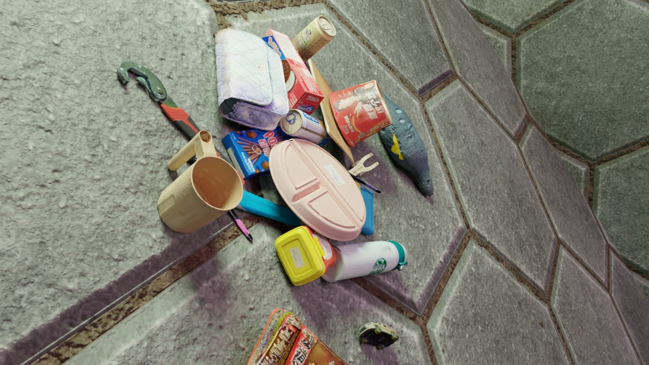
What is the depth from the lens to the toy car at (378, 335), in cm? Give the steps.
Opposite edges: (360, 328), (396, 340)
Real size across the view ≈ 7.2 cm
Size in the image = √((396 − 360)² + (340 − 328)²) = 38 px
Focal length ≈ 470 px
Depth = focal length × real size / size in the image = 470 × 7.2 / 38 = 89.1 cm
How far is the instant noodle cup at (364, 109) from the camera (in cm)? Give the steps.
Opposite edges: (334, 91), (353, 146)
Real size across the view ≈ 13.3 cm
Size in the image = √((353 − 334)² + (146 − 91)²) = 58 px
Depth = focal length × real size / size in the image = 470 × 13.3 / 58 = 107.8 cm
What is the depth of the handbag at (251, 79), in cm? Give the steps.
Opposite edges: (251, 33), (251, 128)
Real size across the view ≈ 17.8 cm
Size in the image = 128 − 33 = 95 px
Depth = focal length × real size / size in the image = 470 × 17.8 / 95 = 88.1 cm
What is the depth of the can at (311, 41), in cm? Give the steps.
Opposite edges: (297, 52), (331, 22)
Real size across the view ≈ 10.3 cm
Size in the image = √((331 − 297)² + (52 − 22)²) = 45 px
Depth = focal length × real size / size in the image = 470 × 10.3 / 45 = 107.6 cm
